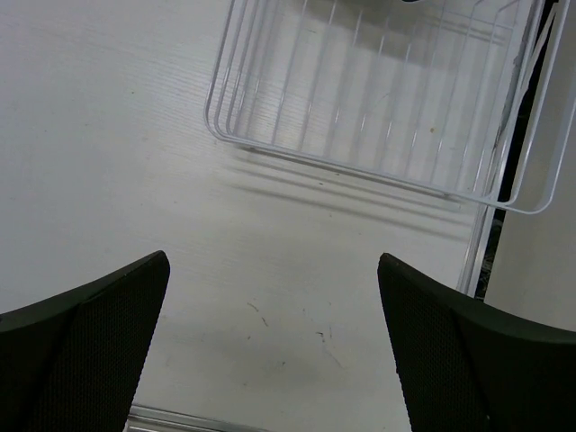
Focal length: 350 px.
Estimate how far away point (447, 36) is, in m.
0.409
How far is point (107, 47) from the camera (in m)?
0.385
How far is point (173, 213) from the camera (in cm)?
39.7
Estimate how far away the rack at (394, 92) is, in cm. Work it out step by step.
True size ≈ 35.6 cm
Edge pixels: (221, 41), (518, 103)
Size in pixels = sqrt((518 - 221)^2 + (103 - 41)^2) = 303 px
Distance = focal length * true size / size in pixels = 350 * 35.6 / 303 = 41.1 cm
